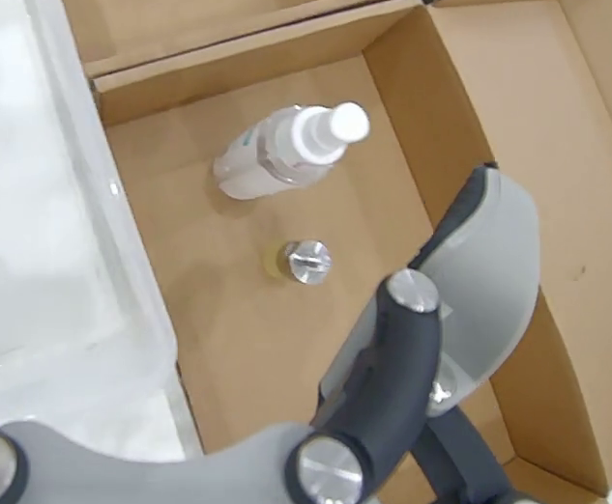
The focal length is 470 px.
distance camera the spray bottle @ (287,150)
It's 20.7cm away.

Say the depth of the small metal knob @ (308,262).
About 27.3cm from the camera.

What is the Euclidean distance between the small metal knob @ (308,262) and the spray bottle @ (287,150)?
About 8.4cm, straight-line.

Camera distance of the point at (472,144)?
About 30.8cm.

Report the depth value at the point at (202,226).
Close to 29.7cm.

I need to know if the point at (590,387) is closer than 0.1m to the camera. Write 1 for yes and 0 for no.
0

